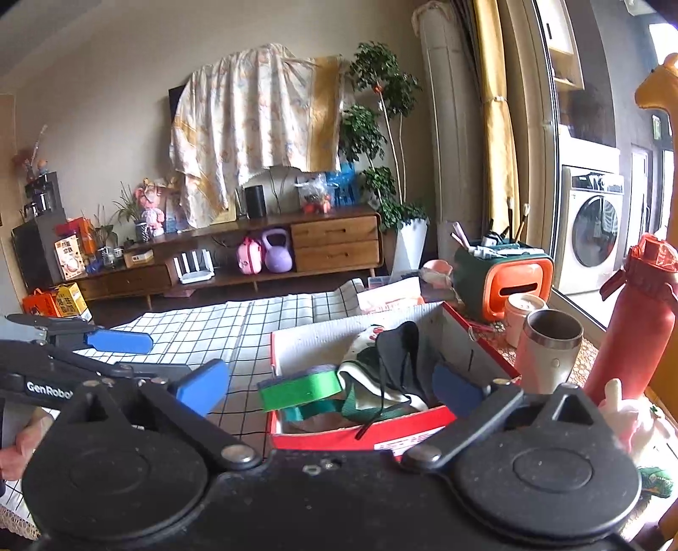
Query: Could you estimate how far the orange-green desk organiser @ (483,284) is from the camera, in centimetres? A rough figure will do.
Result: Close to 52 cm.
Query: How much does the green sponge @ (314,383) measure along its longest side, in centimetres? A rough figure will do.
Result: I'd guess 7 cm.
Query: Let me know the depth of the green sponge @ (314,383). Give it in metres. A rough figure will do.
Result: About 0.26 m.
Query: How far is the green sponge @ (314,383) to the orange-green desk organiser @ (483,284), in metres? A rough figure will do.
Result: I get 0.39 m.
